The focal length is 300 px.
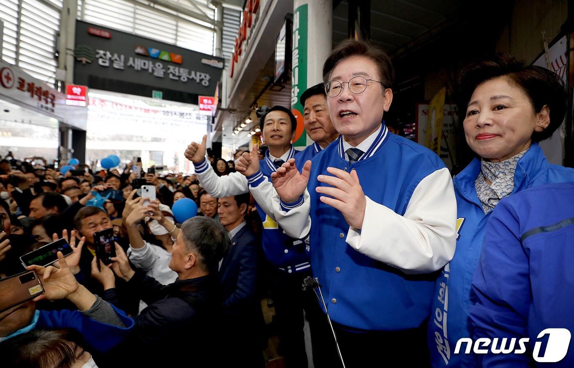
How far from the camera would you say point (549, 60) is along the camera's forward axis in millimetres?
2160

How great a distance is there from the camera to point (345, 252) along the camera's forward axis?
116cm

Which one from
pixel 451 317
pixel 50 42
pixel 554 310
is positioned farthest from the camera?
pixel 50 42

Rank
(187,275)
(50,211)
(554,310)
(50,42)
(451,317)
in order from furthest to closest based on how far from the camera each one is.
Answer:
(50,42), (50,211), (187,275), (451,317), (554,310)

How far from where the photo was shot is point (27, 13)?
10602mm

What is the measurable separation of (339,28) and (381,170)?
15.4 feet

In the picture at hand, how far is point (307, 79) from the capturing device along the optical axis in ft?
10.8

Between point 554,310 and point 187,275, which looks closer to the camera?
point 554,310

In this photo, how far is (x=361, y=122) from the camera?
117 cm

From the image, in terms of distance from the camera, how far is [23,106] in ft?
27.5

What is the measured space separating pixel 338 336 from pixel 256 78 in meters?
7.59

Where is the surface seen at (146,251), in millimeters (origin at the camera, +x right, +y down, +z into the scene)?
(-1145, 553, 2443)

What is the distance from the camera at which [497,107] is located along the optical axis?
3.70ft

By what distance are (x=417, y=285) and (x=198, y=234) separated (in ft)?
4.31

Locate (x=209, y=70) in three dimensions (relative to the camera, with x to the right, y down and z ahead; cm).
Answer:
(-391, -573, 1512)

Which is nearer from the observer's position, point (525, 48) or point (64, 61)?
point (525, 48)

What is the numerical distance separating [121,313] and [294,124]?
1803 millimetres

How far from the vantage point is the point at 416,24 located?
4.91 m

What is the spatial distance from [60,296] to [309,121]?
1.80m

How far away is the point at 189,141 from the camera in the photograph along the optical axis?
18.5m

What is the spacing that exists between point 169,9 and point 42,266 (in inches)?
742

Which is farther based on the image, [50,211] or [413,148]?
[50,211]

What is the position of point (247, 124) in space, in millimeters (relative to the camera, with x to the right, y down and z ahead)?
(-1800, -2752, 13734)
